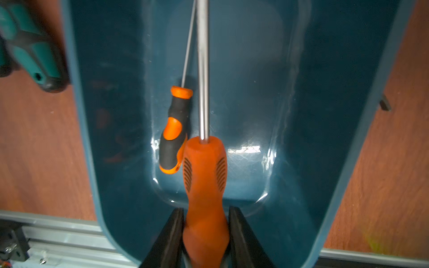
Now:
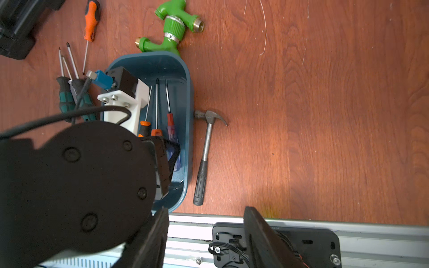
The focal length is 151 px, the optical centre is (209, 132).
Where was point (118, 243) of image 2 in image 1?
moved
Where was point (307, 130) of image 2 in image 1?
out of view
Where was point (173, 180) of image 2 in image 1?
[237, 197]
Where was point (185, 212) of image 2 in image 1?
hidden
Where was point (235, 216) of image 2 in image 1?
[335, 250]
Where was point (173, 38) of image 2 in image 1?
out of view
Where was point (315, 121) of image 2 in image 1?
out of view
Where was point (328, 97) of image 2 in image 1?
out of view
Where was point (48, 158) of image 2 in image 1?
moved
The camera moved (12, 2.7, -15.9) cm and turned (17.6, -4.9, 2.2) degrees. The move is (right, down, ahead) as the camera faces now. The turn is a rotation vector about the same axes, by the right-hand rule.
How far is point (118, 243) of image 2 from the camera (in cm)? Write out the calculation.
Match in image 1: it moved, so can't triangulate
Estimated depth ≈ 7.6 cm
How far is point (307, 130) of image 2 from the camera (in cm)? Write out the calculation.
Match in image 1: out of view, so can't triangulate
Estimated depth ≈ 25.3 cm
